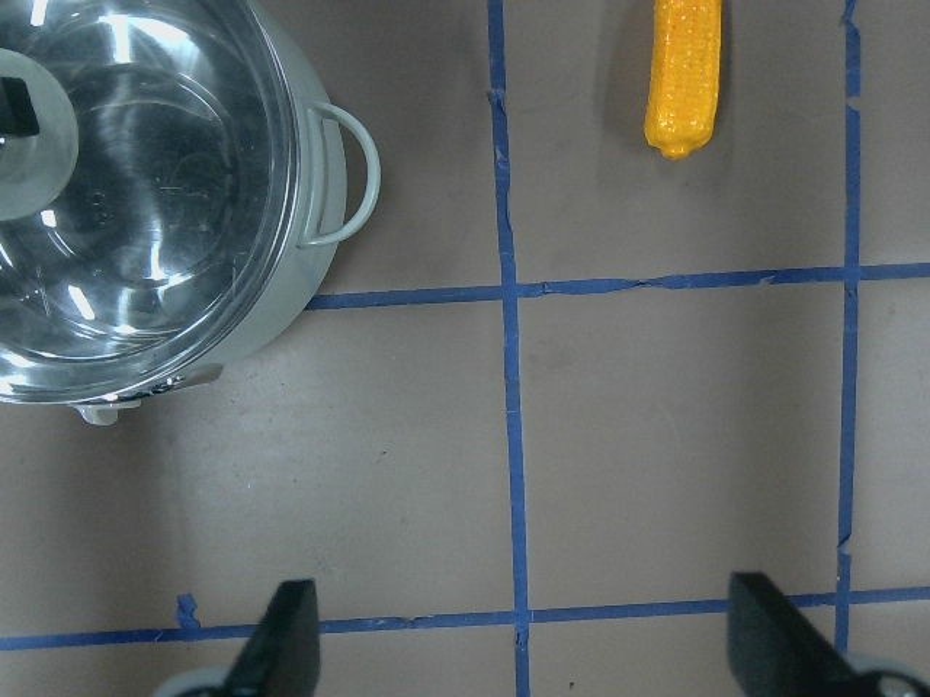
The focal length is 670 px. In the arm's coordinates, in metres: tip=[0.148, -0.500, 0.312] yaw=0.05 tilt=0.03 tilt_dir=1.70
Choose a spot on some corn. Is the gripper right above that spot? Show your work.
Corn: at (689, 25)
Where the gripper would land: (488, 403)
Error right in the image ≈ 0.125 m
Error up in the image ≈ 0.236 m
Image right, in the arm's axes = (cos(yaw), sin(yaw)) = (cos(0.05), sin(0.05)) = (0.999, 0.050)
Image up, in the arm's axes = (-sin(yaw), cos(yaw)) = (-0.050, 0.999)
Move = error right * image right + error up * image up = 0.125 * (0.999, 0.050) + 0.236 * (-0.050, 0.999) = (0.113, 0.242) m
Target = tip + move = (0.148, -0.500) + (0.113, 0.242) = (0.261, -0.258) m
Distance to move = sqrt(0.113^2 + 0.242^2) = 0.267 m
Lined up (within 0.02 m)? 0.267 >= 0.02, so no
